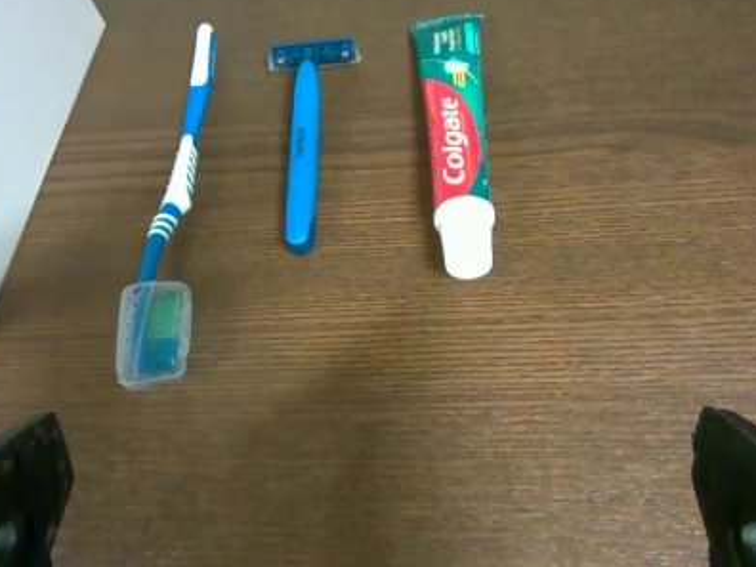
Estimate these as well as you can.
Reading the picture as a north-up map, is the blue razor @ x=300, y=58 further north than the toothbrush @ x=176, y=197? yes
If the robot collected items in top-down order as shown in the photo, which of the toothpaste tube @ x=443, y=39 or the toothbrush @ x=176, y=197 would be collected earlier? the toothpaste tube
Between the claim that the toothpaste tube @ x=443, y=39 is further left than the toothbrush @ x=176, y=197 and the claim that the toothbrush @ x=176, y=197 is further left than the toothpaste tube @ x=443, y=39, which is mistaken, the first claim or the second claim? the first claim
If the toothpaste tube @ x=443, y=39 shifted slightly left in the frame, would the horizontal distance between the toothpaste tube @ x=443, y=39 and the toothbrush @ x=176, y=197 shrink? yes
